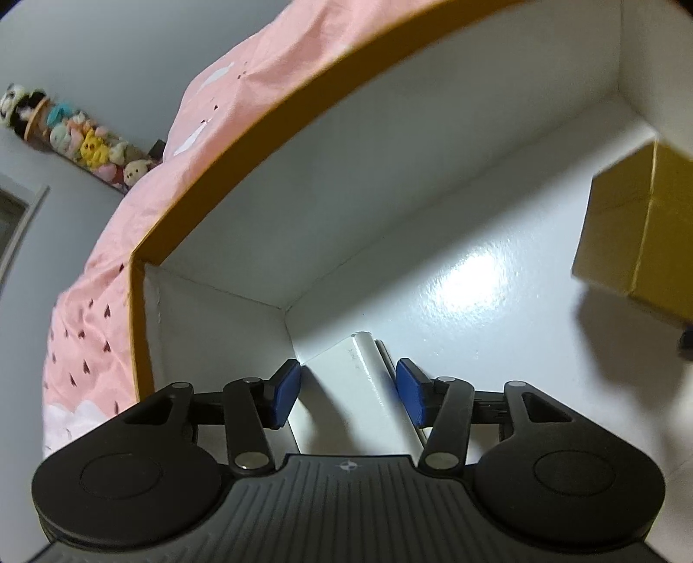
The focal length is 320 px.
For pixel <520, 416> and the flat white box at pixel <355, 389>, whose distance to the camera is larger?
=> flat white box at pixel <355, 389>
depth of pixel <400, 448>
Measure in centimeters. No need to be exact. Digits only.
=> 14
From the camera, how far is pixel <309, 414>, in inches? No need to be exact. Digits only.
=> 6
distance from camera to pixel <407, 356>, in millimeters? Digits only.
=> 175
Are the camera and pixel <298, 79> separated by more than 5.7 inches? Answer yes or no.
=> Yes.
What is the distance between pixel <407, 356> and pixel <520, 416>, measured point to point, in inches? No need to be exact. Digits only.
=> 4
